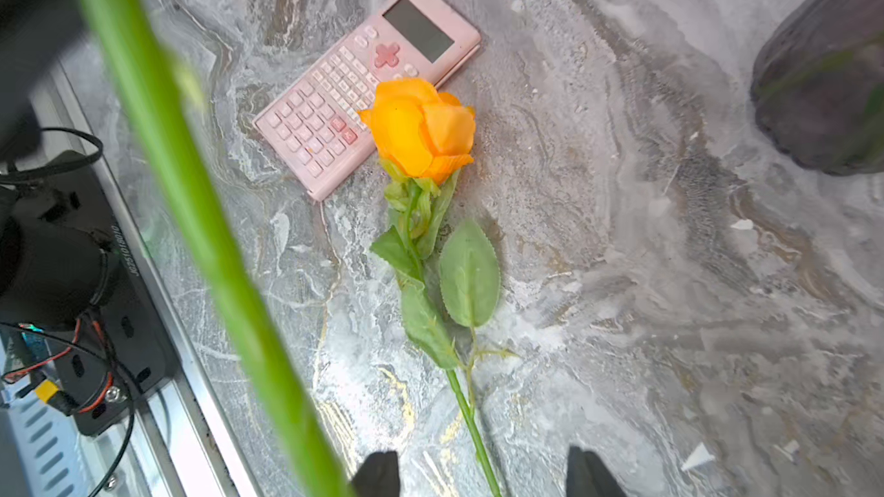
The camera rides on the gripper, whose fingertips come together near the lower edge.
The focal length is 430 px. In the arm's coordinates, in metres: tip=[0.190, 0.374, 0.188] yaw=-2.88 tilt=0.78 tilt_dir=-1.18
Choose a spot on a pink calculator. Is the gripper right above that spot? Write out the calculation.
Pink calculator: at (362, 86)
Going straight down, the gripper lands at: (526, 412)
Offset right in the image ~ -0.114 m
Offset up in the image ~ 0.203 m
Image right, in the arm's axes = (cos(yaw), sin(yaw)) = (cos(-2.88), sin(-2.88)) = (-0.966, -0.259)
Image up, in the arm's axes = (-sin(yaw), cos(yaw)) = (0.259, -0.966)
Move = offset right * image right + offset up * image up = -0.114 * (-0.966, -0.259) + 0.203 * (0.259, -0.966) = (0.163, -0.167) m
New position = tip + move = (0.190, 0.374) + (0.163, -0.167) = (0.353, 0.207) m
Distance to move = sqrt(0.163**2 + (-0.167)**2) = 0.233 m
Lined up (within 0.02 m)? 0.233 >= 0.02, so no
